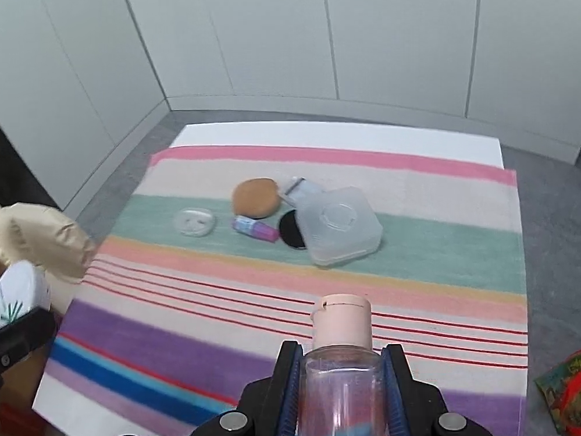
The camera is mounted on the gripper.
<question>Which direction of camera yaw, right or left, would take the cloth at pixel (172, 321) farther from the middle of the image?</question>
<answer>right</answer>
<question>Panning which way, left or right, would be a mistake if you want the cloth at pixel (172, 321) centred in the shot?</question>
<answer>right</answer>
